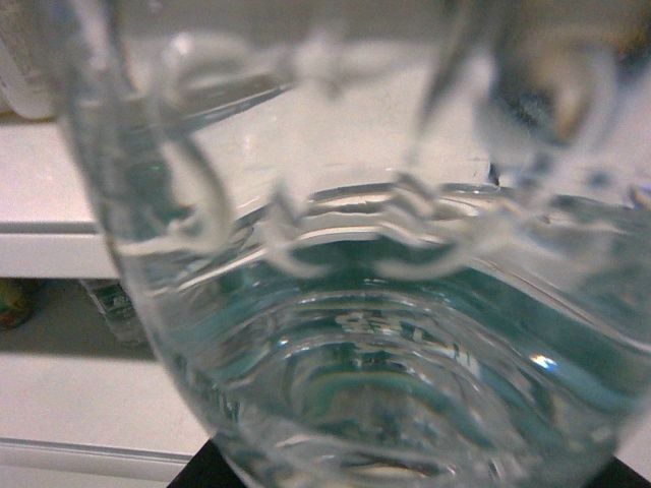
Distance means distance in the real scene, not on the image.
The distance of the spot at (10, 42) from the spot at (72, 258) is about 20.0 centimeters.
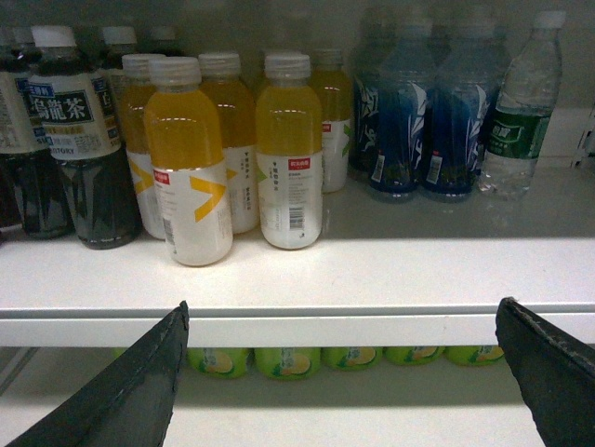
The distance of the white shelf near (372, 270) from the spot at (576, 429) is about 29.2 centimeters.
